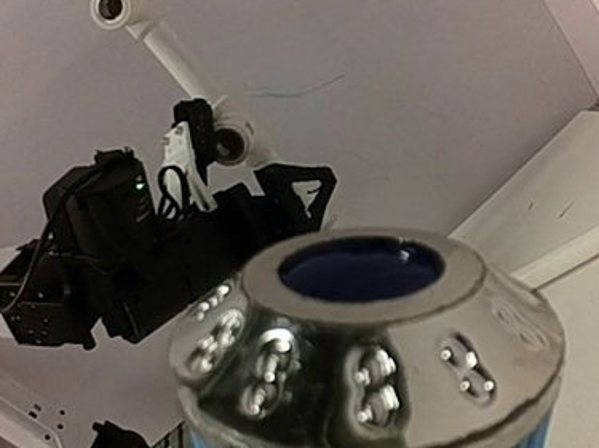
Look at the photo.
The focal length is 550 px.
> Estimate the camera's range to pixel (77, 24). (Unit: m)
0.594 m
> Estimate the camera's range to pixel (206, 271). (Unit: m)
0.386 m
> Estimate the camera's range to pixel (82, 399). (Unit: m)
0.697 m
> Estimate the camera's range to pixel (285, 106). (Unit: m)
0.664 m
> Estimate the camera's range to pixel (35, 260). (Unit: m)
0.358 m
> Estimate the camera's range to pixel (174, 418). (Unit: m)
0.727 m
